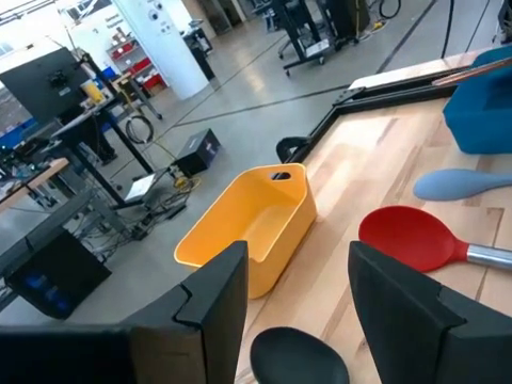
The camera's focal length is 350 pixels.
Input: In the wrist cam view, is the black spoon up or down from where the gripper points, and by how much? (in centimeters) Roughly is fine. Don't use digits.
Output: Down twenty centimetres.
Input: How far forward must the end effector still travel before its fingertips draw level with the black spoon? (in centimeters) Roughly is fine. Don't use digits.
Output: Sixteen centimetres.
